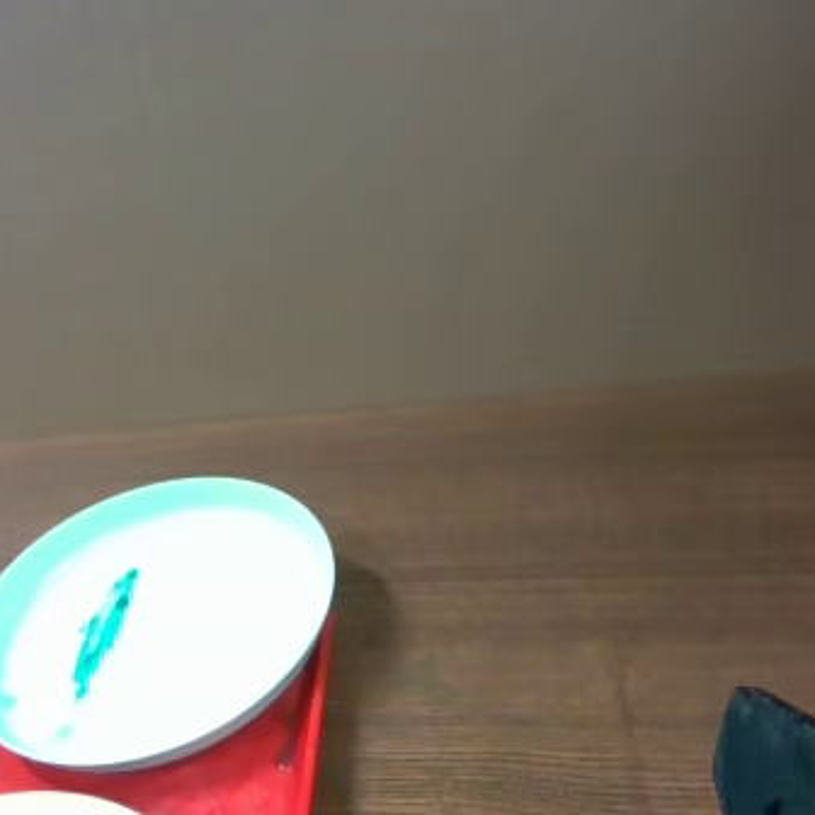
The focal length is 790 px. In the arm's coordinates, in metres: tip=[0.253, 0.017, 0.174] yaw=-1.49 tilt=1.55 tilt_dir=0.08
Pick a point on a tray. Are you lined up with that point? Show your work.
Tray: pixel (260, 806)
Spot straight below the gripper: below the picture
Gap right in the picture ≈ -0.055 m
Gap up in the picture ≈ 0.138 m
Picture right, in the arm's axes = (cos(yaw), sin(yaw)) = (cos(-1.49), sin(-1.49)) = (0.081, -0.997)
Picture up, in the arm's axes = (-sin(yaw), cos(yaw)) = (0.997, 0.081)
Move = gap right × picture right + gap up × picture up = -0.055 × (0.081, -0.997) + 0.138 × (0.997, 0.081) = (0.133, 0.066) m
Target = tip + move = (0.253, 0.017) + (0.133, 0.066) = (0.386, 0.083) m
Length of the move = √(0.133² + 0.066²) = 0.148 m
Lined up (within 0.02 m)? 0.148 ≥ 0.02, so no
